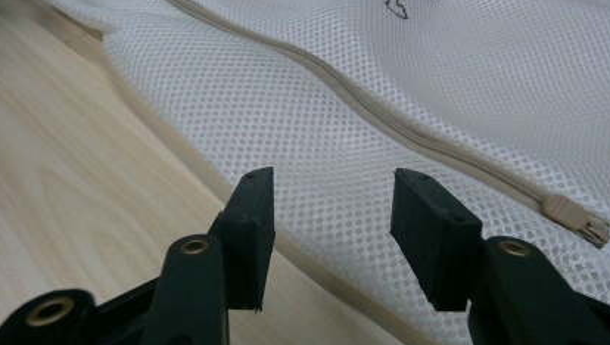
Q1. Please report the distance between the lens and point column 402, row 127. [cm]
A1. 17.3 centimetres

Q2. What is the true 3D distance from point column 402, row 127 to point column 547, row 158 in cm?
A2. 7.4 centimetres

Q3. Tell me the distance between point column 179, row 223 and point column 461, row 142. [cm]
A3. 14.5 centimetres

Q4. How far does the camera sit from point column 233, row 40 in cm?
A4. 18.9 centimetres

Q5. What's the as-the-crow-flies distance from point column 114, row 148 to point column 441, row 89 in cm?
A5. 19.0 centimetres

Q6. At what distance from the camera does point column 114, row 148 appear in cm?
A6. 16.8 centimetres

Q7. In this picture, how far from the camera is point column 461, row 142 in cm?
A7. 16.6 centimetres

